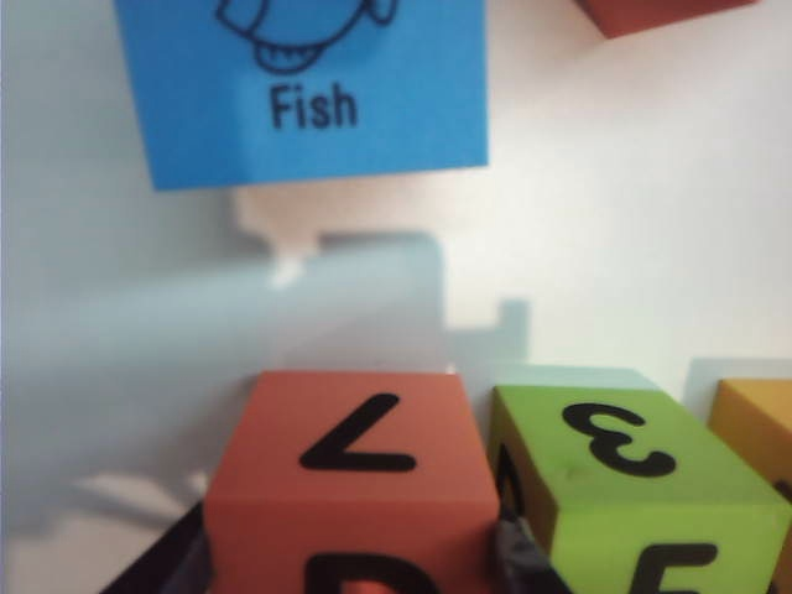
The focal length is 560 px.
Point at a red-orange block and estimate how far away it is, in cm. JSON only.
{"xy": [353, 485], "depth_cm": 9.2}
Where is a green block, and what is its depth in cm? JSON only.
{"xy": [639, 504], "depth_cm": 11.0}
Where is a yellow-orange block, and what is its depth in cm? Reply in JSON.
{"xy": [751, 411], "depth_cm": 14.7}
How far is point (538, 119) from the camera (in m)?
0.133
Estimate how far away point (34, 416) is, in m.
0.145
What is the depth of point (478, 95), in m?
0.082
